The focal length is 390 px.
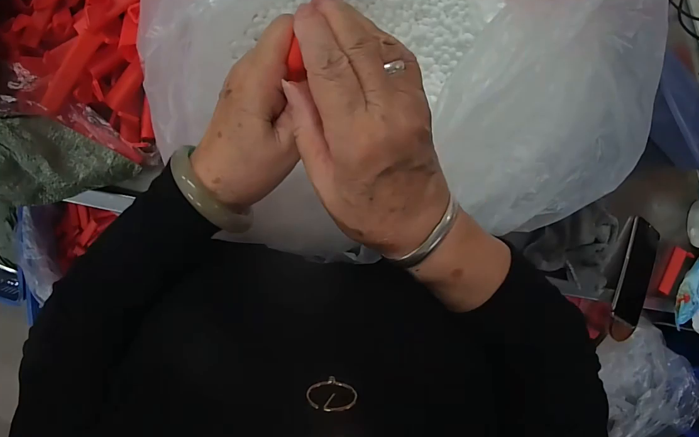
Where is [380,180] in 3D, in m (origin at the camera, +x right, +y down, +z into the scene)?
(0.015, -0.019, 0.190)

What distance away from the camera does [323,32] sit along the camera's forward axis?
6.96 inches

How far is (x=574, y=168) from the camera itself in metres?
0.298

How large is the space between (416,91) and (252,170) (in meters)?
0.102

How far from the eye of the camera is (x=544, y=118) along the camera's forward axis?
29.8cm

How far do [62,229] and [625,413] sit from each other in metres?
1.436

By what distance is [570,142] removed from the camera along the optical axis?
0.297 m

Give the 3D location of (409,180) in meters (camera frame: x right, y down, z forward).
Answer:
(0.031, -0.019, 0.198)

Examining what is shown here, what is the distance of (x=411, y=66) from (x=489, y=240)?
125 mm

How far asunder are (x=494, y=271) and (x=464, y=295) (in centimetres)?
2.6

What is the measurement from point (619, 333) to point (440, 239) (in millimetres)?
582

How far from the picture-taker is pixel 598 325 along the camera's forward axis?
0.612m

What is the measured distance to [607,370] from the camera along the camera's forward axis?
0.647 m

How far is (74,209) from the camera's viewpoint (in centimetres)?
76.7

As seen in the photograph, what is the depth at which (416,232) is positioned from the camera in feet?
0.710

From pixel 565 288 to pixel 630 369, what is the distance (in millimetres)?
473

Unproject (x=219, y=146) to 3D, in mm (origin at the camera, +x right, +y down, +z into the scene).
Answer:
(-74, -42, 210)

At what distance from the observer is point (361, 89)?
180 mm
